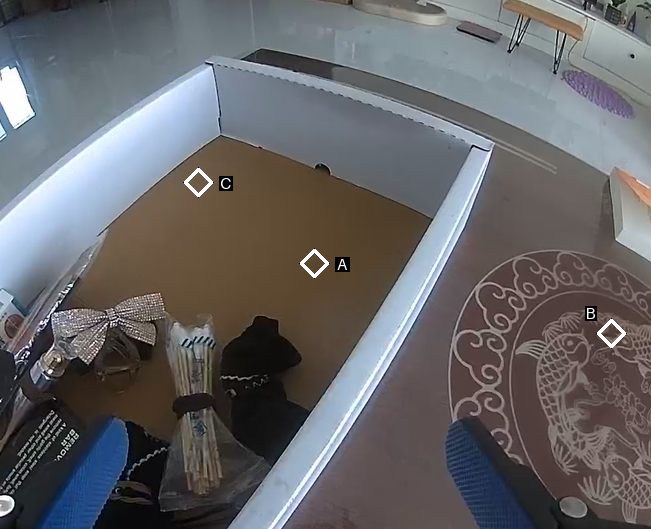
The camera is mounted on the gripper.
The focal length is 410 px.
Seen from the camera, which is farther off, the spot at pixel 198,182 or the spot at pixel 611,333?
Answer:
the spot at pixel 198,182
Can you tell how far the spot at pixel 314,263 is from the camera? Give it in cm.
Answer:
roughly 34.1 centimetres
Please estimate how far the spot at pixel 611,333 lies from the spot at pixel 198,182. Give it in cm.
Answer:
roughly 42.9 centimetres
